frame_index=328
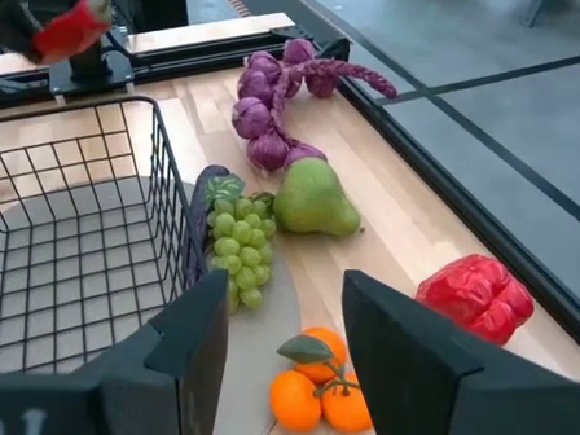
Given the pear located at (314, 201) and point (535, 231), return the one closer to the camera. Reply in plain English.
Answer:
It's the pear located at (314, 201).
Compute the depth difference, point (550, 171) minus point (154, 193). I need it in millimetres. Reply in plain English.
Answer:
By about 1588 millimeters.
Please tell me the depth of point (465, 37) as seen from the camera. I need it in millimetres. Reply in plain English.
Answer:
About 3041 millimeters.
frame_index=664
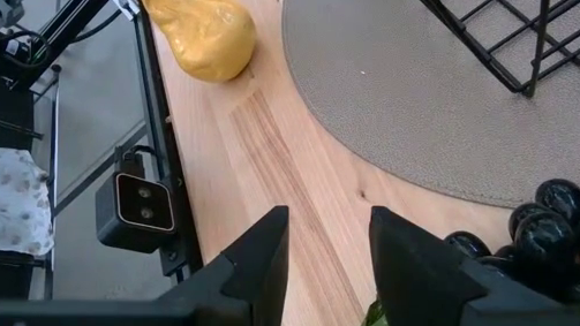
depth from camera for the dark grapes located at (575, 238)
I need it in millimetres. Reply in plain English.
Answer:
It's roughly 113 millimeters from the lens.
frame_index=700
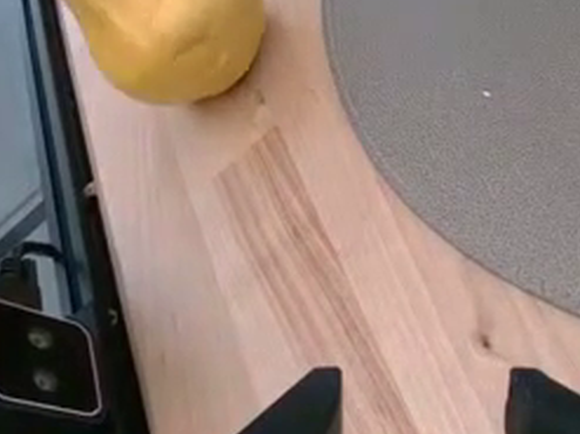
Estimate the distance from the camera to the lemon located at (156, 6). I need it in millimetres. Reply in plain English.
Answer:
The lemon located at (156, 6) sits about 281 millimeters away.
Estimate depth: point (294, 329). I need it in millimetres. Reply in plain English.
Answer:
Roughly 249 millimeters from the viewpoint.
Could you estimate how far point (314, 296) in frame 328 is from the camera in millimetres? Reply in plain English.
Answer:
409 millimeters from the camera.
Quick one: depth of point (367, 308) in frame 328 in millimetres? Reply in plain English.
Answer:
About 89 millimeters.
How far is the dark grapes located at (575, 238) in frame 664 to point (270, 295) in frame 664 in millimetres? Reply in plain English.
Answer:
Around 103 millimeters, point to point.
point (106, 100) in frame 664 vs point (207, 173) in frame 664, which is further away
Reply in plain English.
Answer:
Point (106, 100) in frame 664 is further.
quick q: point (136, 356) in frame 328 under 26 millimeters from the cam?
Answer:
no
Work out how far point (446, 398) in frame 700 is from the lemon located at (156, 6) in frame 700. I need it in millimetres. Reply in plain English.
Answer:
It's about 174 millimeters.
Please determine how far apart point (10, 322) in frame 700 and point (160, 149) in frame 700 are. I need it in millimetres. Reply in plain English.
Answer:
Somewhere around 106 millimeters.
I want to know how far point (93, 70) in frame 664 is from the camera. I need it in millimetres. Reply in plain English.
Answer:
About 2318 millimeters.
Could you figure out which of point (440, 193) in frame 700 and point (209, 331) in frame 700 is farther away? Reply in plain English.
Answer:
Point (209, 331) in frame 700.
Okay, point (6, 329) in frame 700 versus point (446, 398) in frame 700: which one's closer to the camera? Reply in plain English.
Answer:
It looks like point (446, 398) in frame 700 is nearer.
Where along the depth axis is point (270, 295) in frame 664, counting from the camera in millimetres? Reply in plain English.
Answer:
The camera is 72 millimeters from point (270, 295) in frame 664.
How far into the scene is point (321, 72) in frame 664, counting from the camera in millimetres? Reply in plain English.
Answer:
Point (321, 72) in frame 664 sits about 257 millimeters away.
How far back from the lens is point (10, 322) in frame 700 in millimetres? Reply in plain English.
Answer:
Looks like 264 millimeters.
